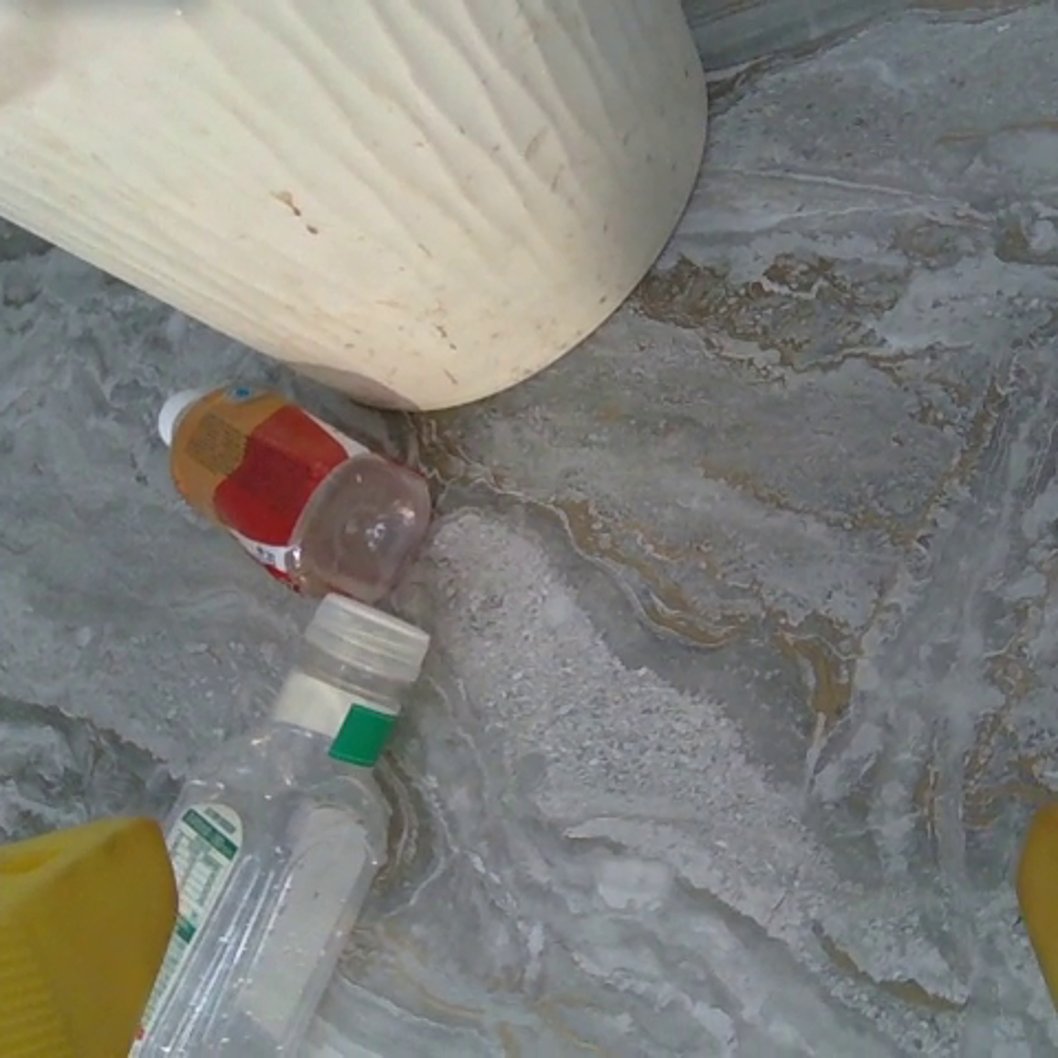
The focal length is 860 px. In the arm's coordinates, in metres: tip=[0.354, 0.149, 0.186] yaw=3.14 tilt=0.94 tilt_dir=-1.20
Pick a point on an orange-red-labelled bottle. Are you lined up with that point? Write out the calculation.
Orange-red-labelled bottle: at (333, 516)
Spot straight below the gripper: (881, 876)
Error right in the image ≈ -0.157 m
Error up in the image ≈ 0.120 m
Image right, in the arm's axes = (cos(yaw), sin(yaw)) = (cos(3.14), sin(3.14)) = (-1.000, 0.002)
Image up, in the arm's axes = (-sin(yaw), cos(yaw)) = (-0.002, -1.000)
Move = error right × image right + error up × image up = -0.157 × (-1.000, 0.002) + 0.120 × (-0.002, -1.000) = (0.157, -0.120) m
Goal = tip + move = (0.354, 0.149) + (0.157, -0.120) = (0.511, 0.029) m
Distance to move = √(0.157² + (-0.120)²) = 0.198 m
Lined up (within 0.02 m)? 0.198 ≥ 0.02, so no
